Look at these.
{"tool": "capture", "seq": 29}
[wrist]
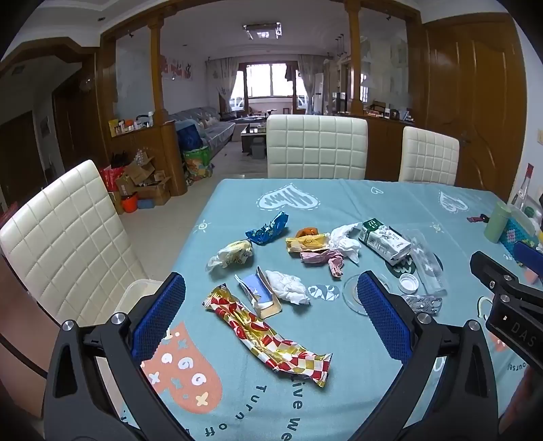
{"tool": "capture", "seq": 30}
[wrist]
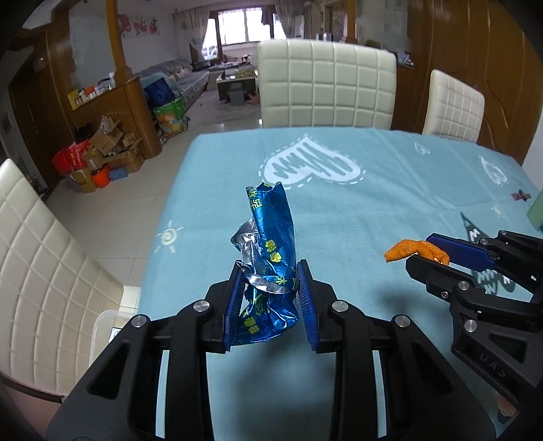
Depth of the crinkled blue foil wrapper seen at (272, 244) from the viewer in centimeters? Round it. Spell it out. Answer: Ten centimetres
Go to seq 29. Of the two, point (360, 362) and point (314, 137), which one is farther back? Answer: Point (314, 137)
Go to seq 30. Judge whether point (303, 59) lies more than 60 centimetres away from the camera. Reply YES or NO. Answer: NO
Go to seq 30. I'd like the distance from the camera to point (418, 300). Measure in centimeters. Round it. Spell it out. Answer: Seventeen centimetres
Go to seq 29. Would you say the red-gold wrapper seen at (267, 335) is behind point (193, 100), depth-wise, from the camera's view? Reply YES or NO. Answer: NO
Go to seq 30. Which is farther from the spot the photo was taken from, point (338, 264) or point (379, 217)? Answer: Point (379, 217)
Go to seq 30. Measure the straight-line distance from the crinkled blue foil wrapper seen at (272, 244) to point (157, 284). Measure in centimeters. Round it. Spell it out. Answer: Seventeen centimetres
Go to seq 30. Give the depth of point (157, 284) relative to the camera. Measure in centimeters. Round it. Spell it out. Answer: Nineteen centimetres
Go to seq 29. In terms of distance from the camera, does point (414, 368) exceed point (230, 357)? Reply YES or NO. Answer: NO
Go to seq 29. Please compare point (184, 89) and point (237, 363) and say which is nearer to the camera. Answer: Point (237, 363)
